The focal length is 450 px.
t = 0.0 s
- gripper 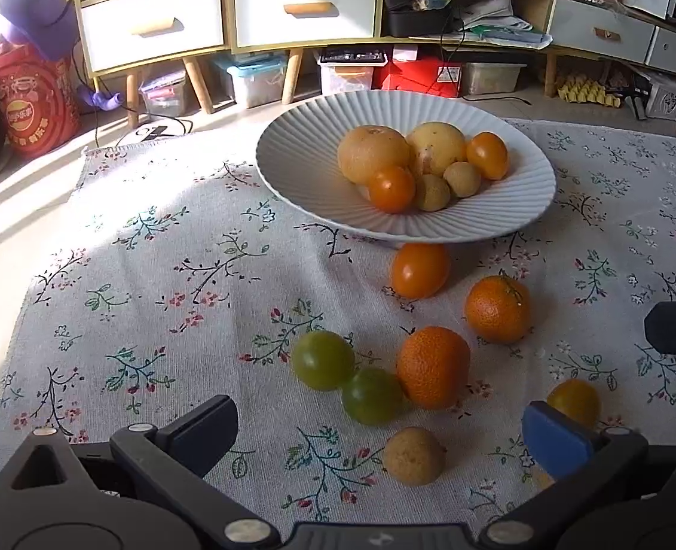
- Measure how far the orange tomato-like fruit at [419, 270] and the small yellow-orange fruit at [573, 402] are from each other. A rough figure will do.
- 11 centimeters
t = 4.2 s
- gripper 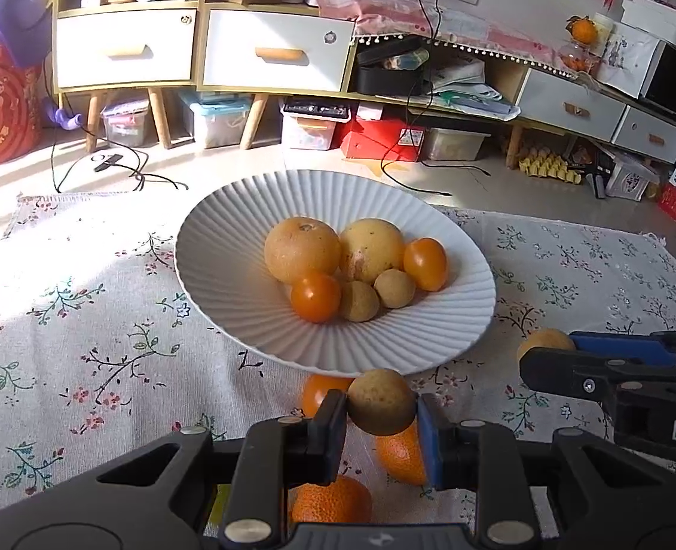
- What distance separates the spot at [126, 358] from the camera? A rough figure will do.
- That's 23 centimeters.
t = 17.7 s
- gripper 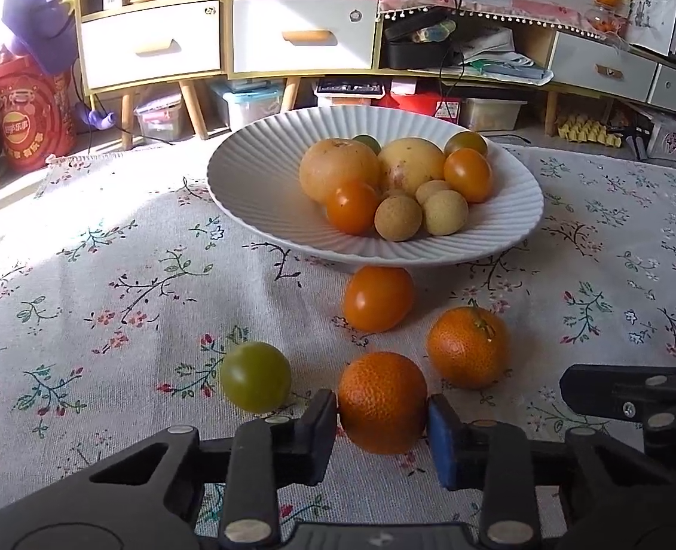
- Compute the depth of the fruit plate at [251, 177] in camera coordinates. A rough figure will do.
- Depth: 28 centimeters.
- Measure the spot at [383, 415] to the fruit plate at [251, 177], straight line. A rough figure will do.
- I'd say 19 centimeters.
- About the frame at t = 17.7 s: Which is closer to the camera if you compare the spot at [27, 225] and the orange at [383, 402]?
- The orange at [383, 402], I think.
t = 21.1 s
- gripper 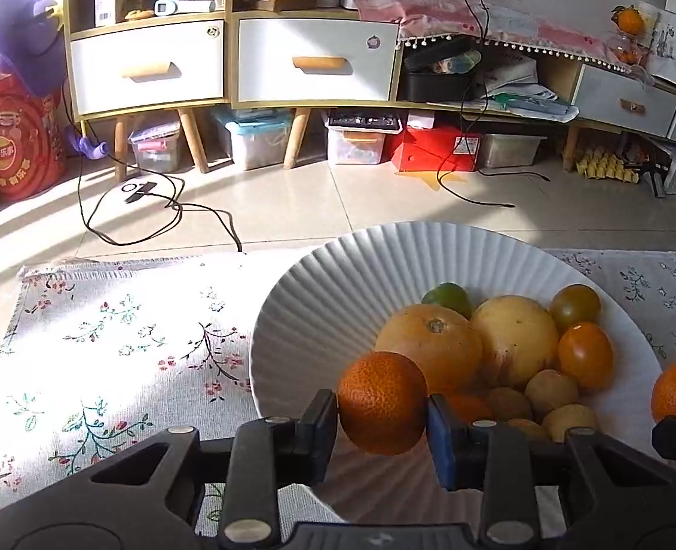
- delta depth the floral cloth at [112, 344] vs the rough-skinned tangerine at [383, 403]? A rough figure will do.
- The gap is 9 centimeters.
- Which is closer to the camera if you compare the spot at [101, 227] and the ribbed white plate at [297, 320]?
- The ribbed white plate at [297, 320] is the nearer one.
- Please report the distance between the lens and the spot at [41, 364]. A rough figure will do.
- I'd estimate 21 centimeters.
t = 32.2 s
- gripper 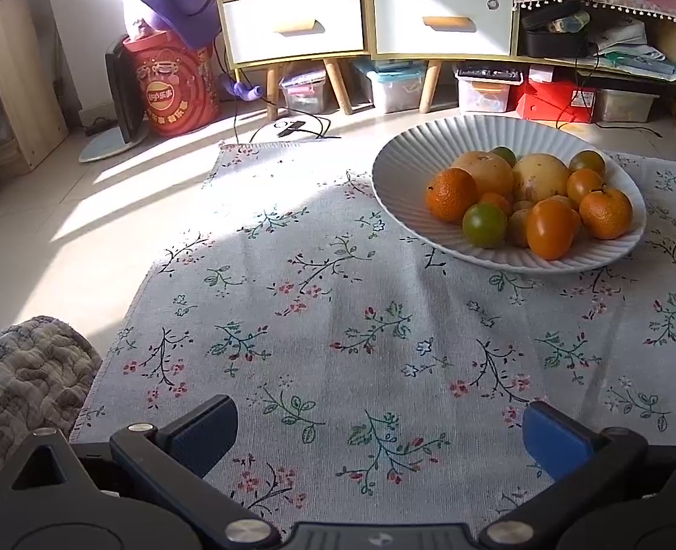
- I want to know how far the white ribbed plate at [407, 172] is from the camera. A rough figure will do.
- About 34 centimeters from the camera.
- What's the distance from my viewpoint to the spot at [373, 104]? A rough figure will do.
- 127 centimeters or so.
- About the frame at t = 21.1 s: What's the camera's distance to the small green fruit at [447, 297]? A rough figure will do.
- 23 centimeters from the camera.
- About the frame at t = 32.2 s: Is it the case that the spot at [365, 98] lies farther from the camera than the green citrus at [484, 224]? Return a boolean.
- true
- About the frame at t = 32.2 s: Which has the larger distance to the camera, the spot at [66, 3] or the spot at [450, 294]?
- The spot at [66, 3] is further away.
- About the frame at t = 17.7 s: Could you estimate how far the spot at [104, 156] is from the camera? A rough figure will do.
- Maybe 34 centimeters.
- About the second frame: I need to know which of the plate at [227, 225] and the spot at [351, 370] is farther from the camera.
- It's the plate at [227, 225].
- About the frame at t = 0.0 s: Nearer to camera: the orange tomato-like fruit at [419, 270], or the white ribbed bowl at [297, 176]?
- The nearer one is the orange tomato-like fruit.
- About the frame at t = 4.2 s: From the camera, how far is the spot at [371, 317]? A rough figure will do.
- About 28 centimeters from the camera.
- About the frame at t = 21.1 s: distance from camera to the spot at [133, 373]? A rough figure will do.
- Roughly 21 centimeters.
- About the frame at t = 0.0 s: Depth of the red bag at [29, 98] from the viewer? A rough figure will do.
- It's about 95 centimeters away.
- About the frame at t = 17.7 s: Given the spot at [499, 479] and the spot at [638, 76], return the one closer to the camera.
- The spot at [499, 479].
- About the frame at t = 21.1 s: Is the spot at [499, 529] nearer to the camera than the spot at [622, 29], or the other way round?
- Looks like the spot at [499, 529].
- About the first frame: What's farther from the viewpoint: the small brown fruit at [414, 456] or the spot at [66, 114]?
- The spot at [66, 114] is further.
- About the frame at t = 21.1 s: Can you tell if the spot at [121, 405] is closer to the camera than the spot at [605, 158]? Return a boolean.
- true
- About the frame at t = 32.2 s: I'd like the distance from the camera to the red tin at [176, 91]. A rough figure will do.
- Looks like 121 centimeters.
